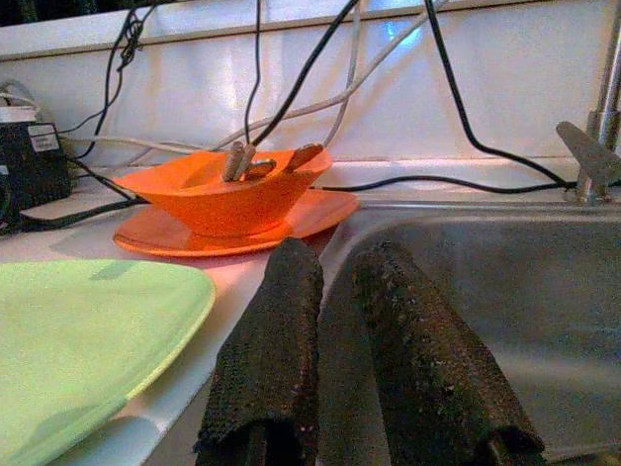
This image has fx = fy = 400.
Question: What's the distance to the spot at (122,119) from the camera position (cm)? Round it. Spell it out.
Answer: Fifty-seven centimetres.

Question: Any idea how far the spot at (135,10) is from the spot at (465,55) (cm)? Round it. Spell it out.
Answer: Forty-one centimetres.

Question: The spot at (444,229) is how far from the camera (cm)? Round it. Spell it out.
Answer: Forty centimetres.

